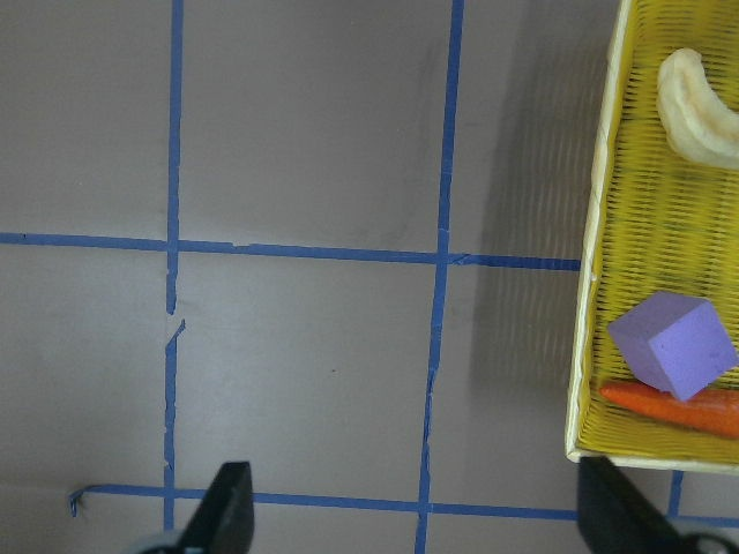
From the lens, the spot at (159, 21) is about 46.1 cm away.
The estimated depth of the spot at (483, 471) from the camera is 50.2 cm.
From the lens, the spot at (695, 158) is about 43.2 cm away.
Along the camera's viewing axis, the spot at (291, 335) is 49.1 cm out.
